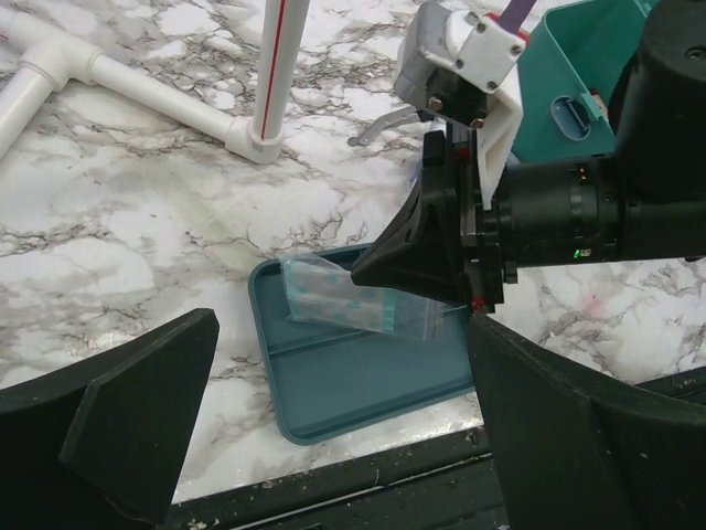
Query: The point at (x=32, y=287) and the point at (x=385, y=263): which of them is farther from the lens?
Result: the point at (x=32, y=287)
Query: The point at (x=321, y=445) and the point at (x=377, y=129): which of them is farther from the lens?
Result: the point at (x=377, y=129)
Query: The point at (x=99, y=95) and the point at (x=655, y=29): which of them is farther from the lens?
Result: the point at (x=99, y=95)
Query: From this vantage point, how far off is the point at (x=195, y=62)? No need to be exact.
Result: 0.44 m
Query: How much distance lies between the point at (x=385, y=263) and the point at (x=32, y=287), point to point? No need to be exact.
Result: 0.29 m
